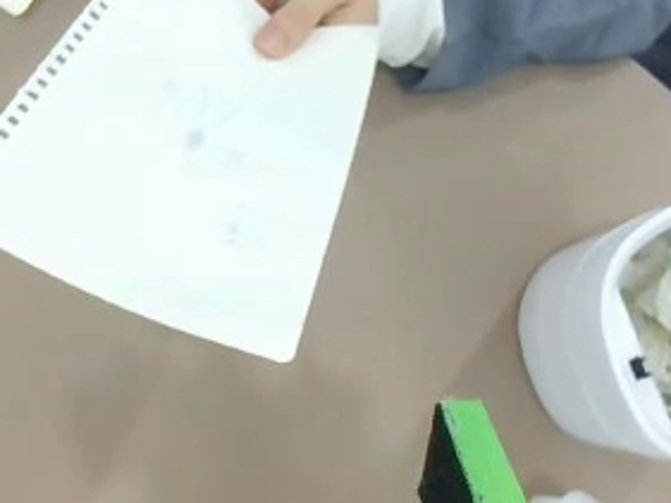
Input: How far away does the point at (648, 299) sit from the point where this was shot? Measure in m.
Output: 0.490 m.
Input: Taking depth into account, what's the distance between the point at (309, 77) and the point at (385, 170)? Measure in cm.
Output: 14.3 cm.
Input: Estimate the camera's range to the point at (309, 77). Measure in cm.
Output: 41.8 cm.
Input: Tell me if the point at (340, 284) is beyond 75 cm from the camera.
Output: No.
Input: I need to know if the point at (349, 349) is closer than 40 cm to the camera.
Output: No.
